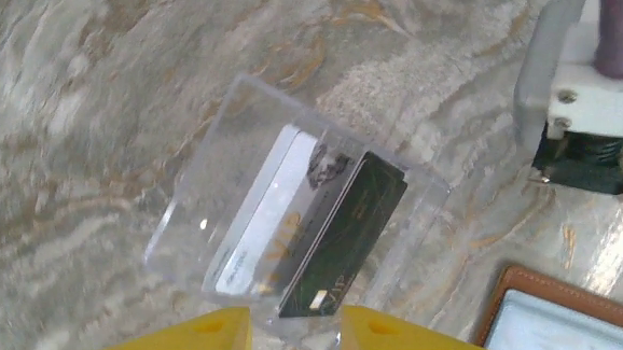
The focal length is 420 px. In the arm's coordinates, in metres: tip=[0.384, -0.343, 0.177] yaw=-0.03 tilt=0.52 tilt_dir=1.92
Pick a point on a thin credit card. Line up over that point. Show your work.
Thin credit card: pixel (340, 253)
Going straight down, the gripper lands at: (345, 249)
Error right in the image ≈ -0.003 m
Error up in the image ≈ -0.003 m
Image right, in the arm's axes = (cos(yaw), sin(yaw)) = (cos(-0.03), sin(-0.03)) = (1.000, -0.030)
Image up, in the arm's axes = (-sin(yaw), cos(yaw)) = (0.030, 1.000)
Move = error right × image right + error up × image up = -0.003 × (1.000, -0.030) + (-0.003) × (0.030, 1.000) = (-0.003, -0.003) m
New position = tip + move = (0.384, -0.343) + (-0.003, -0.003) = (0.381, -0.346) m
Distance to move = √((-0.003)² + (-0.003)²) = 0.004 m
Already lined up (within 0.02 m)? 0.004 < 0.02, so yes
